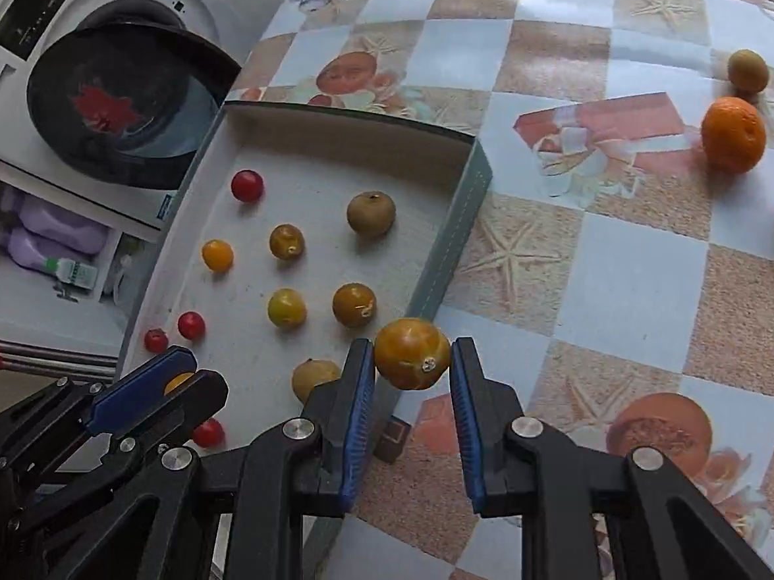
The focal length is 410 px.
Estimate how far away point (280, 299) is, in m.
0.214
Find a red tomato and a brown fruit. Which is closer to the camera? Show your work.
Red tomato: at (190, 324), depth ≈ 24.4 cm
Brown fruit: at (370, 212), depth ≈ 20.6 cm
Comparison: 20.6 < 24.4
Answer: brown fruit
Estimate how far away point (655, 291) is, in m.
0.161
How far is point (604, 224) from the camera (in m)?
0.179
